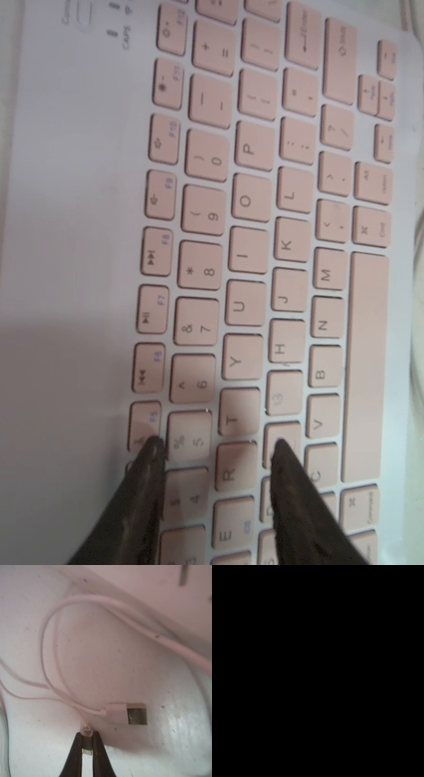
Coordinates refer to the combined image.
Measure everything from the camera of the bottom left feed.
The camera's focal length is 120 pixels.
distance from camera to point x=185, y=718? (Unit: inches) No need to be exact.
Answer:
3
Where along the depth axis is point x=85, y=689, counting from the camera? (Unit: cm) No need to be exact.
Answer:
9
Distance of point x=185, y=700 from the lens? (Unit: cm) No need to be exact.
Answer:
8
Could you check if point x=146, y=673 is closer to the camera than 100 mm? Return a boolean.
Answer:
true
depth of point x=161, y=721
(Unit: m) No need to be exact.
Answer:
0.08
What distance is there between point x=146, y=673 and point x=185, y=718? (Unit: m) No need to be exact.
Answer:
0.04
